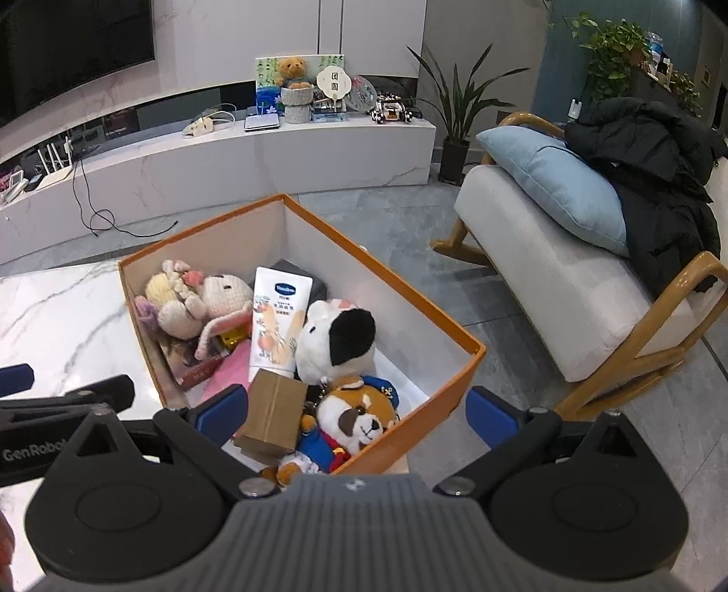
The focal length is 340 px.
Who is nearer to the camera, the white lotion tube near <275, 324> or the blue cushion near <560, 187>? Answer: The white lotion tube.
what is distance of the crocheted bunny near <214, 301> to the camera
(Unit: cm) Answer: About 31.4 centimeters.
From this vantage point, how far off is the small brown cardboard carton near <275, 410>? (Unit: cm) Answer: About 24.5 centimeters.
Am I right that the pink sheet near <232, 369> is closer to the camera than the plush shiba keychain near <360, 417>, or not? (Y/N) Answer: N.
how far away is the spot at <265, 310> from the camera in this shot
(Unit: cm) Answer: About 31.1 centimeters.
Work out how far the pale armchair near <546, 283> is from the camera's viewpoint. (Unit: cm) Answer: About 56.4 centimeters.
